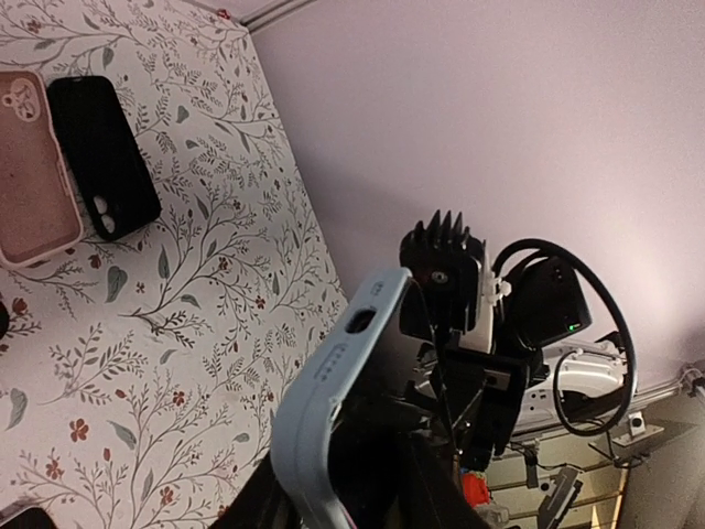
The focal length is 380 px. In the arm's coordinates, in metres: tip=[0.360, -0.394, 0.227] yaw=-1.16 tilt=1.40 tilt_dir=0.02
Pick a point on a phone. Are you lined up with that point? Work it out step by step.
Phone: pixel (91, 127)
Spot straight below the gripper: (35, 434)
Offset right in the image ≈ -0.077 m, ignoring height (the point only appears right of the landing spot because of the viewpoint)
Offset up in the image ≈ 0.234 m
Image right, in the arm's axes = (cos(yaw), sin(yaw)) = (cos(-1.16), sin(-1.16)) = (0.399, -0.917)
Image up, in the arm's axes = (-sin(yaw), cos(yaw)) = (0.917, 0.399)
Move = offset right × image right + offset up × image up = -0.077 × (0.399, -0.917) + 0.234 × (0.917, 0.399) = (0.184, 0.164) m
Target = tip + move = (0.360, -0.394) + (0.184, 0.164) = (0.544, -0.230) m
Distance to move = √(0.184² + 0.164²) = 0.246 m
Lined up (within 0.02 m)? 0.246 ≥ 0.02, so no
